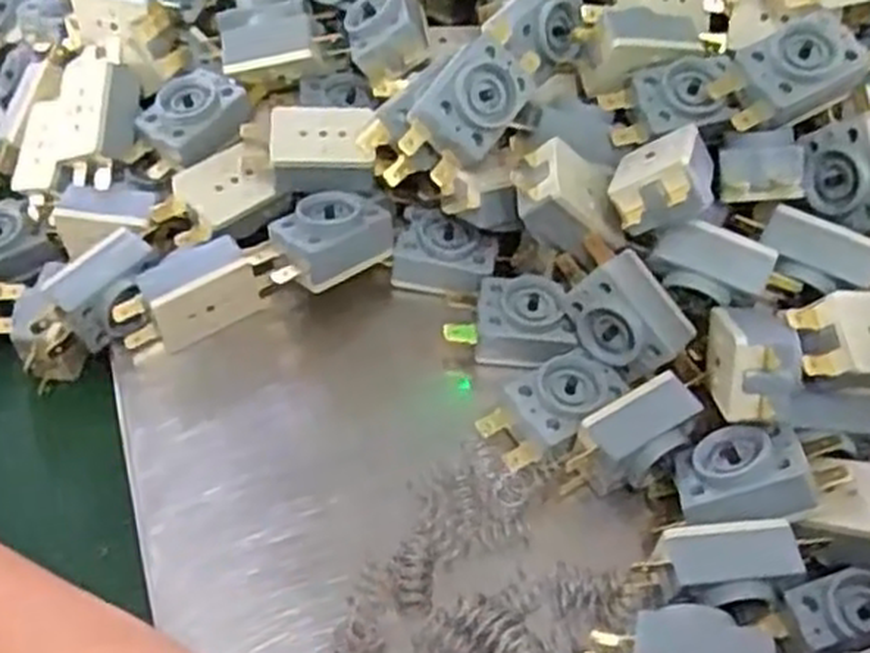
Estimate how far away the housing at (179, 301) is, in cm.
32.3
